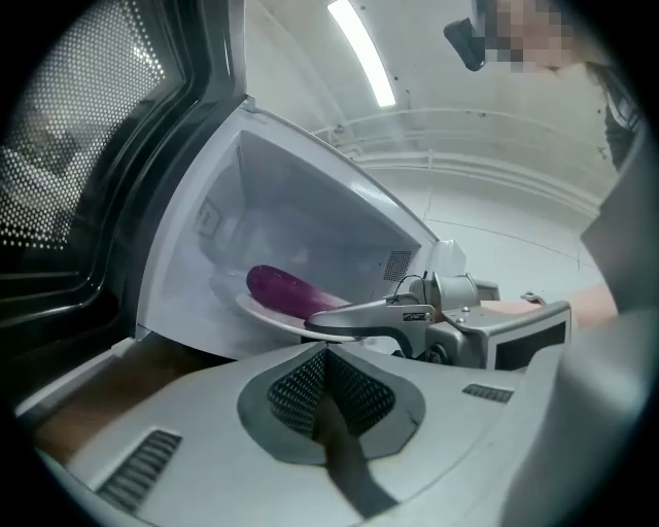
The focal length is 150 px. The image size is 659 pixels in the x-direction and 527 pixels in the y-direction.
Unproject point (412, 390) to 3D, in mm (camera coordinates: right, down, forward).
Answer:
(33, 51, 47)

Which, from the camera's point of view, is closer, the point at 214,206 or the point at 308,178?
the point at 308,178

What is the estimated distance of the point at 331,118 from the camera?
204.9 cm

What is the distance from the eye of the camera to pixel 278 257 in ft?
1.267

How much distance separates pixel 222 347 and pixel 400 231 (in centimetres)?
25.1

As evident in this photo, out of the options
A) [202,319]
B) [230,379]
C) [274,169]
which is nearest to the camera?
[230,379]

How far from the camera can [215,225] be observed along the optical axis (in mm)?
250

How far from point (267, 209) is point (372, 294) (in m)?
0.295

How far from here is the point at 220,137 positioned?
9.7 centimetres

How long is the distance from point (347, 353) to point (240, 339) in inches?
4.16

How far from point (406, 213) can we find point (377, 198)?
5.5 cm

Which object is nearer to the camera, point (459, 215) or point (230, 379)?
point (230, 379)

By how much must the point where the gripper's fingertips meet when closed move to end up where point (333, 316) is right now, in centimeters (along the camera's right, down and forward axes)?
(-0.5, -0.9, 1.4)

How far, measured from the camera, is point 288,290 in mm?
158

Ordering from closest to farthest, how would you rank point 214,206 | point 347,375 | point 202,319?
point 347,375 < point 202,319 < point 214,206

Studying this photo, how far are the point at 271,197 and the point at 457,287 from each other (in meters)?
0.304

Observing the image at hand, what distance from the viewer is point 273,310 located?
157mm

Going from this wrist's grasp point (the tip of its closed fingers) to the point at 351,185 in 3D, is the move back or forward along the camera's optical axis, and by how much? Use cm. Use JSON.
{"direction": "forward", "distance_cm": 5.1}

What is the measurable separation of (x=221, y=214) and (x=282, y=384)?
30.4 cm

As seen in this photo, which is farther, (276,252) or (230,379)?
(276,252)

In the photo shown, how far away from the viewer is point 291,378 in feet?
0.215

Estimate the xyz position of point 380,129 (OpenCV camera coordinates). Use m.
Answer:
(0.813, -2.160, 1.974)

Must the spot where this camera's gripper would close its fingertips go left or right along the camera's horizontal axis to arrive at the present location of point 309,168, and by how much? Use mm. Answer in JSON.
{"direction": "left", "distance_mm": 29}

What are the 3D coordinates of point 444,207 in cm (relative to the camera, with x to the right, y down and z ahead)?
(160.4, -78.5, 182.4)

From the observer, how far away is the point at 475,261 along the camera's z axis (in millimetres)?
1446

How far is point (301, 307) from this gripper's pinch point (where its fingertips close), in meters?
0.060

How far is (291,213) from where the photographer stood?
336 millimetres
